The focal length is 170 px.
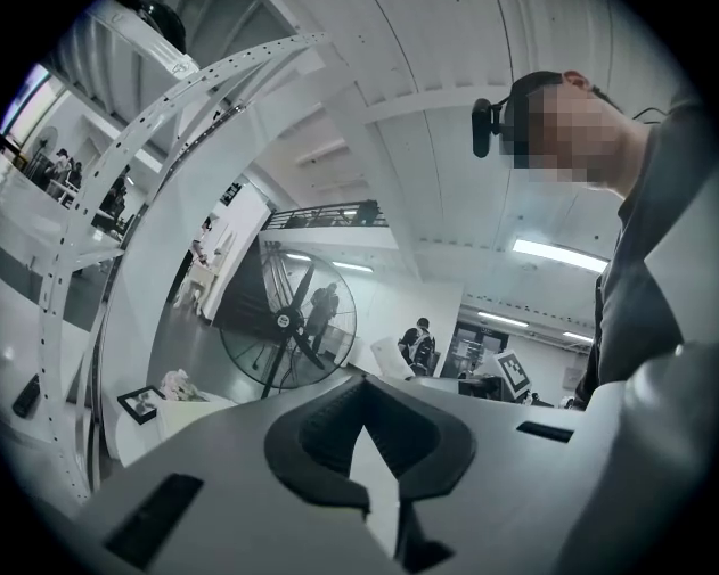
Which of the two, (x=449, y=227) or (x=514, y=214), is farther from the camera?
(x=449, y=227)

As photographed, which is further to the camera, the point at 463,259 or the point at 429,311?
the point at 429,311

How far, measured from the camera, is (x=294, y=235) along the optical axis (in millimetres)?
4163

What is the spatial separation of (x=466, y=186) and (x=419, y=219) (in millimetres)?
840

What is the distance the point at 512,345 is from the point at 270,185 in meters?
9.307

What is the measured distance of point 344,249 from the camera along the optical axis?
149.54 inches

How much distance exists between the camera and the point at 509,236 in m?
1.723

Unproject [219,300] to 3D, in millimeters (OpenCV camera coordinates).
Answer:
(-2056, 184, 2115)

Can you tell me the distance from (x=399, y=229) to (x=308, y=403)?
2469 millimetres

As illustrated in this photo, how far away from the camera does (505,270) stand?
231.0cm

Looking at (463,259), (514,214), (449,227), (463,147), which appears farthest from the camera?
(463,259)

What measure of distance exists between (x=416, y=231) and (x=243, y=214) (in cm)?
325.2

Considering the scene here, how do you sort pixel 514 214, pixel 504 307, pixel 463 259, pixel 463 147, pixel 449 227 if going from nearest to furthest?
pixel 463 147, pixel 514 214, pixel 449 227, pixel 463 259, pixel 504 307

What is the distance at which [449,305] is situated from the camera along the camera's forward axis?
321.9cm

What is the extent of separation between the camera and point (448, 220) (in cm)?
204.3

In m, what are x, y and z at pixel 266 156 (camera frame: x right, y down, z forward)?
(-2.999, -4.211, 4.322)

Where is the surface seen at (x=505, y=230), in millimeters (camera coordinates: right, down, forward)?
(1806, -709, 1693)

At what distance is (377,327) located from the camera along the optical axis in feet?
11.827

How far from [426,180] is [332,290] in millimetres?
1647

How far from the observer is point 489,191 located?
4.559 ft

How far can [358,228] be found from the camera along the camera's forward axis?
3.313 metres

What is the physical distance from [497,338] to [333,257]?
527.9cm

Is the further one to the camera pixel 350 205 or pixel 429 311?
pixel 350 205
